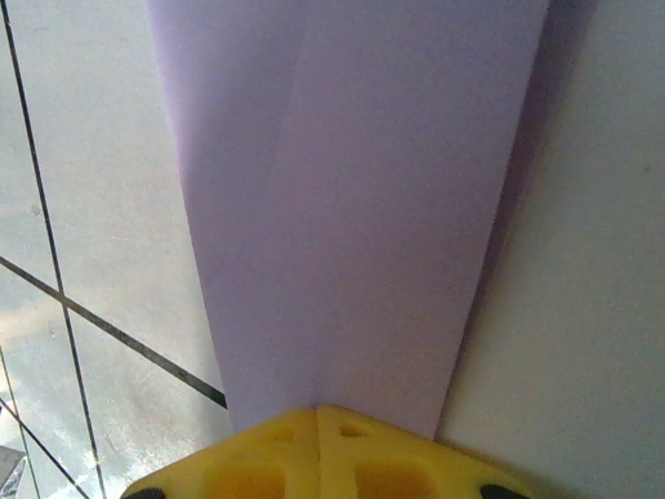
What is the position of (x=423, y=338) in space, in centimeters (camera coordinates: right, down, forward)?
(1.3, 1.3, 7.4)

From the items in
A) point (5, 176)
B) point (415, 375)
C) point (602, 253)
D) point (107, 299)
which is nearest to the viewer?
point (602, 253)

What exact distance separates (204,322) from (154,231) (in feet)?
0.080

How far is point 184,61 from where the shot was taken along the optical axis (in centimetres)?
9.2

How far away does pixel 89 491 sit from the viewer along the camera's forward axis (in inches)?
8.23

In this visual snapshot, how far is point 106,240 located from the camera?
134 millimetres

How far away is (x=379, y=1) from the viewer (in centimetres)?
6.4

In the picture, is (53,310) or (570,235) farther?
(53,310)

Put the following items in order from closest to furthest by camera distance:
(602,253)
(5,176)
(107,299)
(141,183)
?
(602,253) → (141,183) → (107,299) → (5,176)

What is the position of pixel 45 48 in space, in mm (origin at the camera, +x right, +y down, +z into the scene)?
(-74, -52, 127)

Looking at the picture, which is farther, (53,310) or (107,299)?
(53,310)

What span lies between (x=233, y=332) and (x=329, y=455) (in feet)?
0.136

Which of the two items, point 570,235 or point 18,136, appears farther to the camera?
point 18,136

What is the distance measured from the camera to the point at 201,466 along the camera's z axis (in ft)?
0.225

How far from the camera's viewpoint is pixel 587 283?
0.057 m

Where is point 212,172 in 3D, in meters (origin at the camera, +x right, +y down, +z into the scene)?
(-0.023, -0.015, 0.096)

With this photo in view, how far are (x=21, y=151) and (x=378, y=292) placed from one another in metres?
0.138

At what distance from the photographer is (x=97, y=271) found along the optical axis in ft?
0.468

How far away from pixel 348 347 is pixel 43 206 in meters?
0.124

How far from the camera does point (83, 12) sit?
0.363 ft

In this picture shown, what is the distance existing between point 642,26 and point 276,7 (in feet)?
0.159

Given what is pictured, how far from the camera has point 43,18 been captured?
0.124 meters

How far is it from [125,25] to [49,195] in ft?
0.240
